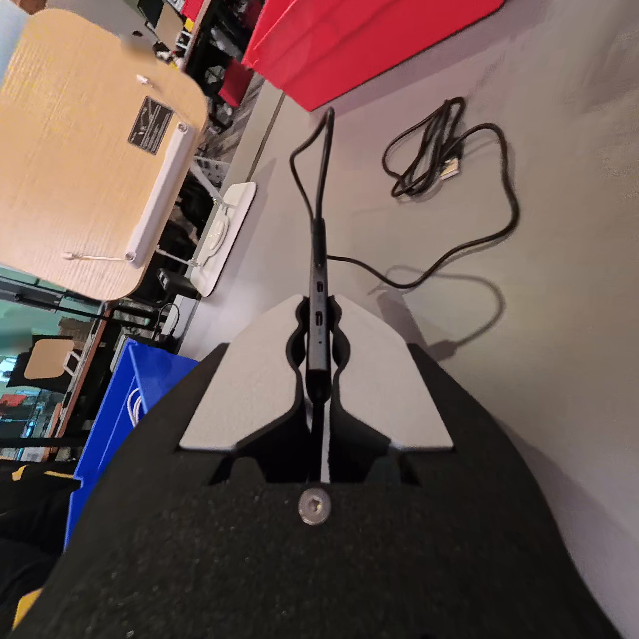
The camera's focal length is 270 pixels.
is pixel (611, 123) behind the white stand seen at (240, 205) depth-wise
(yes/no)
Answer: no
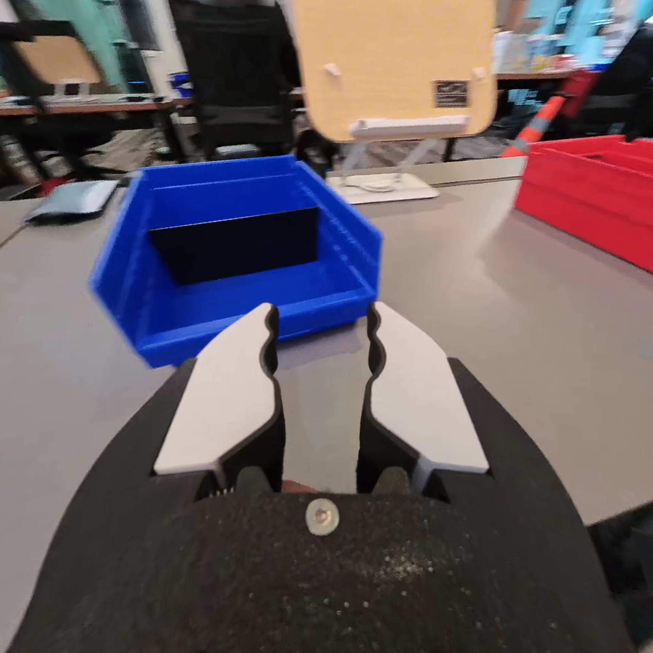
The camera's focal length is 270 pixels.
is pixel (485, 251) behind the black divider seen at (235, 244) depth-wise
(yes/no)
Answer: yes
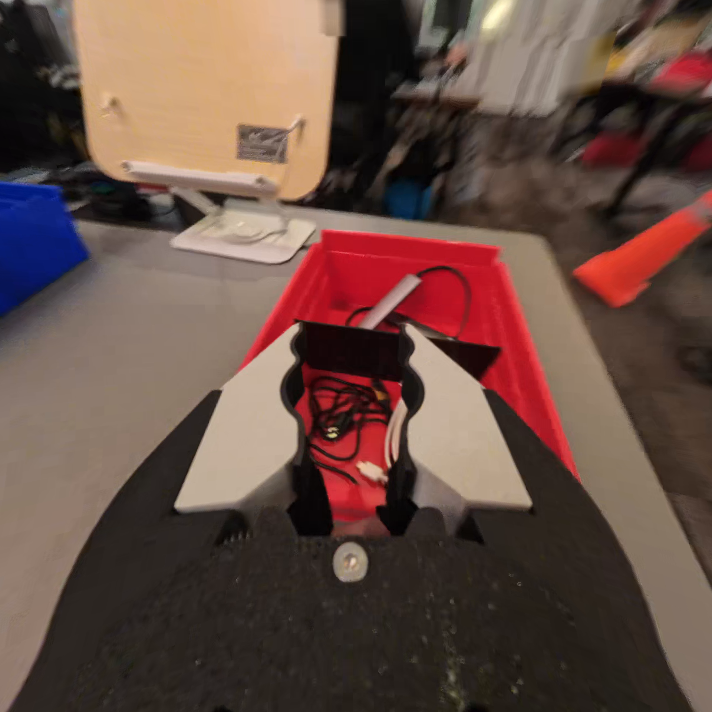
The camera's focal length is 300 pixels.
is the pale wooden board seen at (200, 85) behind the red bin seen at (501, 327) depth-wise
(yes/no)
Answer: yes
